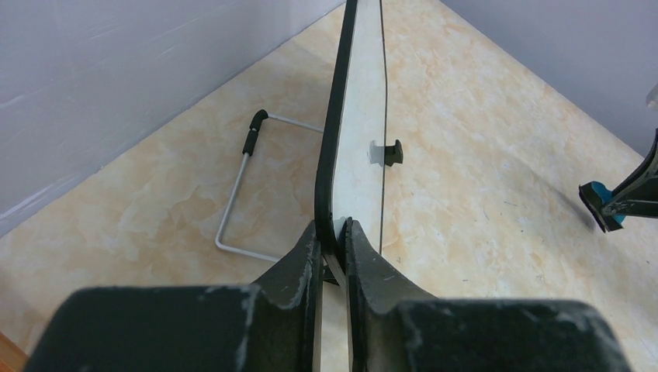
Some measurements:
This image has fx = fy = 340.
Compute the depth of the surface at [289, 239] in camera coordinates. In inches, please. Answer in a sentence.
The surface at [289, 239] has a depth from the camera of 12.2 inches.
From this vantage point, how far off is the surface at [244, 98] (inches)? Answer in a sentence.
The distance between the camera and the surface at [244, 98] comes out to 14.5 inches.
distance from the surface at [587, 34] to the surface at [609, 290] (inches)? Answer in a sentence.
The Euclidean distance from the surface at [587, 34] to the surface at [609, 290] measures 19.6 inches.
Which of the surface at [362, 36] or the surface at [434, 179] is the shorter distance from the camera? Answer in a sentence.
Out of the surface at [362, 36] and the surface at [434, 179], closest to the camera is the surface at [362, 36].
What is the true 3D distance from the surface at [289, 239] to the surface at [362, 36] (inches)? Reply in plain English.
Straight-line distance, the surface at [289, 239] to the surface at [362, 36]: 7.6 inches.
